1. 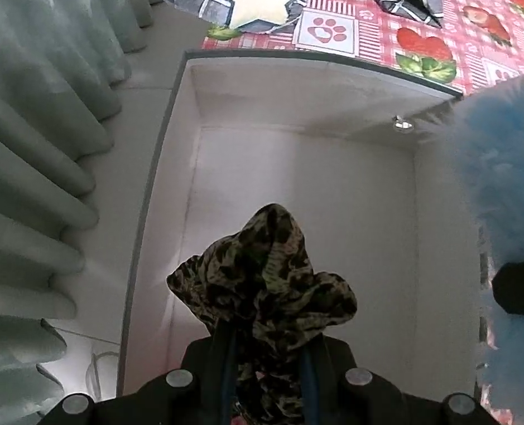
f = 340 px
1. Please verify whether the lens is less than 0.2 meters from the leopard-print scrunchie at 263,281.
yes
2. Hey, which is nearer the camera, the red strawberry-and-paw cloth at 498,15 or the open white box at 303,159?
The nearer one is the open white box.
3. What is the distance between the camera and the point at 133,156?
Looks like 0.922 meters.
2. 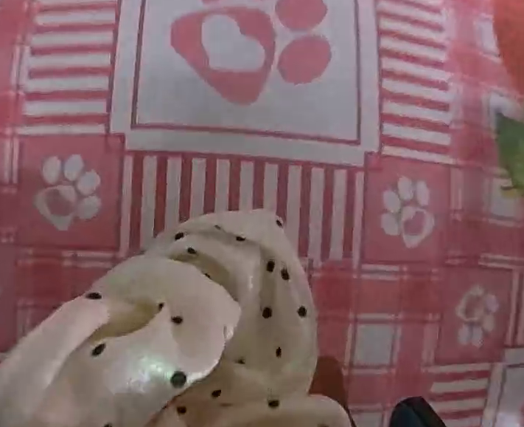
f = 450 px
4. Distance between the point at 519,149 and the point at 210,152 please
I'd say 0.102 meters.
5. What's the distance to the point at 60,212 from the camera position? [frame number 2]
Maybe 0.110 meters.
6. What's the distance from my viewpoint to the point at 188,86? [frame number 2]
I'd estimate 0.117 meters.
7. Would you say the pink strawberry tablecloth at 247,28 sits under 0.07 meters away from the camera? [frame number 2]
no
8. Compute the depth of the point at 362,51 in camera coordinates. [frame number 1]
The camera is 0.341 meters from the point at 362,51.
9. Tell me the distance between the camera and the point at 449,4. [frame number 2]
The point at 449,4 sits about 0.133 meters away.
